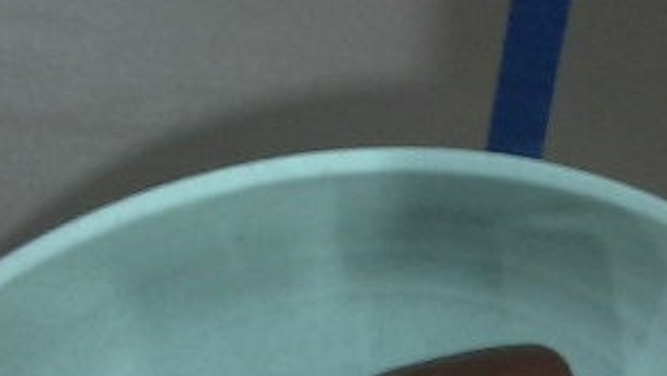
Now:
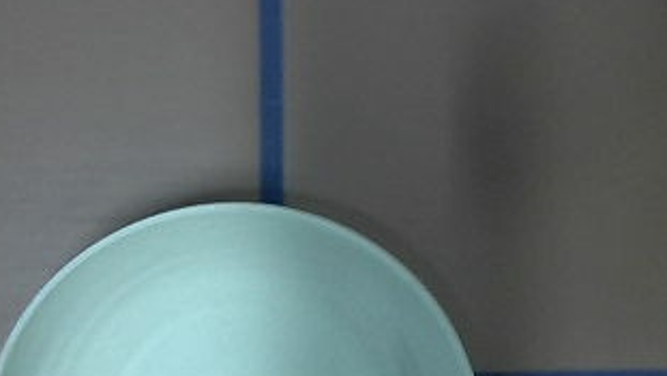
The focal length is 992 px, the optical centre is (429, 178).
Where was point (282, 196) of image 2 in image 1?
[548, 117]
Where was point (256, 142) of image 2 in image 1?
out of view
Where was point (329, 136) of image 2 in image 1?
out of view
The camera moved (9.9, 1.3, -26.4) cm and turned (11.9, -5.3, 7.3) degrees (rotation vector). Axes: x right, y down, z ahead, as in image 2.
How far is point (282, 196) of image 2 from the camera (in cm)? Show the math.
In image 1: (548, 117)
Lens distortion: small
With the camera's turn undone = (548, 117) rotated by (-11.9, 5.3, -7.3) degrees = (648, 303)
Parallax in x = 648 - 282 = 366 px
Pixels from centre = 648 - 429 = 219 px
Depth = (focal length * move right - pixels from centre * move ahead) / parallax = (992 * 9.9 - 219 * (-26.4)) / 366 = (9820.8 - (-5781.6)) / 366 = 15602.4 / 366 = 42.6 cm
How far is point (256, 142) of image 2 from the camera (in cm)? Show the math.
In image 1: out of view, so can't triangulate
Depth by eye ≈ 42.3 cm
